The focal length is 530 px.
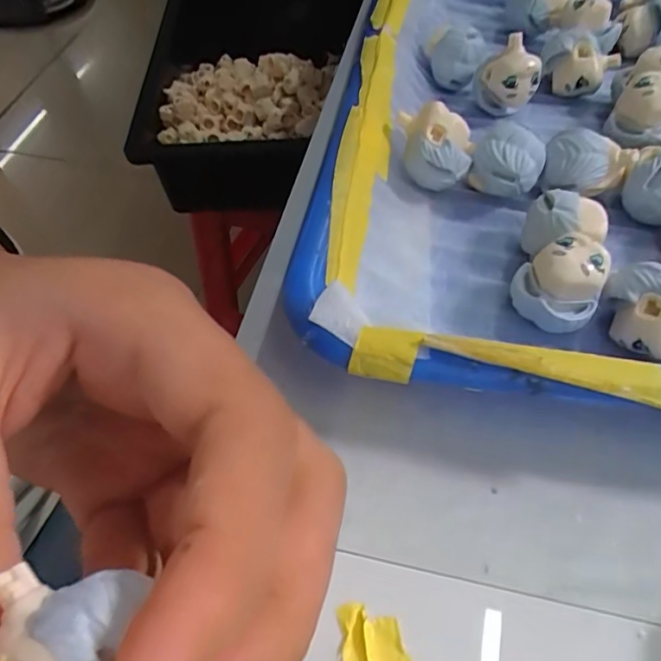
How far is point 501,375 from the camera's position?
12.7cm

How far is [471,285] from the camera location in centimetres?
17.5

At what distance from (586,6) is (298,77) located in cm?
33.5

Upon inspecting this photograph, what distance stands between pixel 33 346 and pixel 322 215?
0.090m

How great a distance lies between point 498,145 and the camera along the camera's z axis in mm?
178

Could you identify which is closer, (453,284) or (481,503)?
(481,503)

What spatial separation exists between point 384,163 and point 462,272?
4.8 cm

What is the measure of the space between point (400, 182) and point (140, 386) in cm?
13.0

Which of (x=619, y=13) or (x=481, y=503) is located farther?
(x=619, y=13)

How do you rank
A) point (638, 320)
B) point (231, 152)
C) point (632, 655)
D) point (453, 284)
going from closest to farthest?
1. point (632, 655)
2. point (638, 320)
3. point (453, 284)
4. point (231, 152)

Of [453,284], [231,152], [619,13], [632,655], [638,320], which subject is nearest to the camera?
[632,655]

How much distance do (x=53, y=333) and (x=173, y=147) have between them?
0.435m

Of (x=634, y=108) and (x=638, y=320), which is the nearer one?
(x=638, y=320)

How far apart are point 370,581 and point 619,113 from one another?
185mm

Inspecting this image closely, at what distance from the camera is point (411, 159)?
7.38 inches

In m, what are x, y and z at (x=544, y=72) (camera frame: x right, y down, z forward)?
(0.091, -0.110, 0.225)

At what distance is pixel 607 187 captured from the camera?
0.604 ft

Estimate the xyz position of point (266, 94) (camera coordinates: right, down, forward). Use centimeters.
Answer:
(-6.1, -22.1, 49.7)

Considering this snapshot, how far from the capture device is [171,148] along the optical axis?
0.487m

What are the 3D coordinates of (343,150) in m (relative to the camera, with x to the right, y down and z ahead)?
(0.004, -0.059, 0.173)

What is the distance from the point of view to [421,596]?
0.129 m

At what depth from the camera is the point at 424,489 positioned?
14.1 cm

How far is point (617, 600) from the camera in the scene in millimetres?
126
